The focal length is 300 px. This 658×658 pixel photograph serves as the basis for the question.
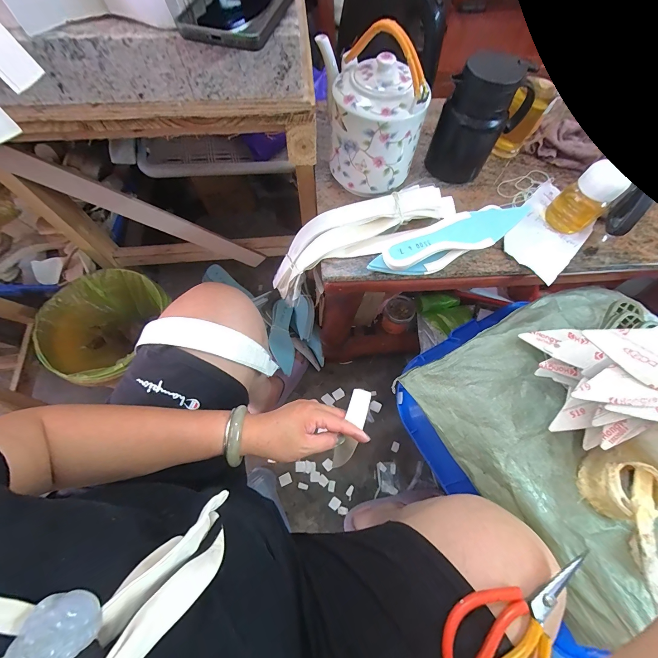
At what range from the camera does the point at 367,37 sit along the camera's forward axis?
419 mm

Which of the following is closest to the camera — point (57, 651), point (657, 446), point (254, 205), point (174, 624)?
point (57, 651)

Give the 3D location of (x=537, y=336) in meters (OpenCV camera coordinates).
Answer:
(0.368, 0.014, 0.526)

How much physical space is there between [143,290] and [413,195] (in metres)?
0.68

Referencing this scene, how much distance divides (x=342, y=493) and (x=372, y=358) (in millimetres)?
383

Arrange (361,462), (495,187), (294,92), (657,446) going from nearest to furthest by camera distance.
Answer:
(294,92) < (657,446) < (495,187) < (361,462)

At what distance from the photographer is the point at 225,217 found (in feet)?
4.23

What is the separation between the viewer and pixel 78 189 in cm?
59.0

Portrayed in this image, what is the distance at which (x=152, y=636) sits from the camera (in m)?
0.16

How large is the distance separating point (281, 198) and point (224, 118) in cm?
100.8

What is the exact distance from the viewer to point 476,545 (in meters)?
0.35

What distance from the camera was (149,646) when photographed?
159mm

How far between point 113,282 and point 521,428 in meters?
0.92

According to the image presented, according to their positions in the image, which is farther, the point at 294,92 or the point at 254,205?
the point at 254,205

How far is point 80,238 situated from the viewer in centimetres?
74.3

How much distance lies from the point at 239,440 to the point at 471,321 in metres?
0.60

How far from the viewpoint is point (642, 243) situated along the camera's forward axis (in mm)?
550

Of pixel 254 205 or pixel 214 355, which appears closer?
pixel 214 355

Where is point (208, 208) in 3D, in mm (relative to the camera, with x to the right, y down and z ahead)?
(-484, -484, 1197)

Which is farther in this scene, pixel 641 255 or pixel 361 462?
pixel 361 462

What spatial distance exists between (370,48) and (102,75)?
0.38 metres

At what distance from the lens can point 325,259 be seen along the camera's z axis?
1.675ft

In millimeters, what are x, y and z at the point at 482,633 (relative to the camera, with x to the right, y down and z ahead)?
(157, 311, 304)
